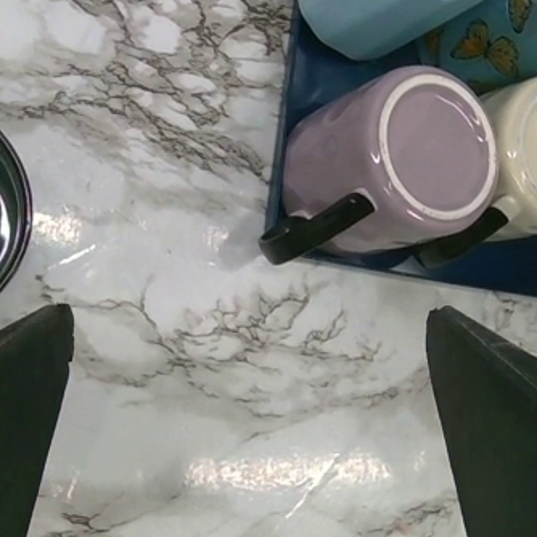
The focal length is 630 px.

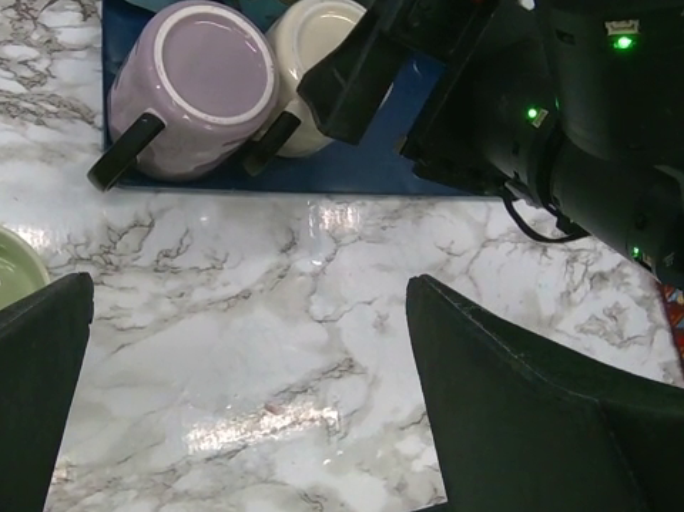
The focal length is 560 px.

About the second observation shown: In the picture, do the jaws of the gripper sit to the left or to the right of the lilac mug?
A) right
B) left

A

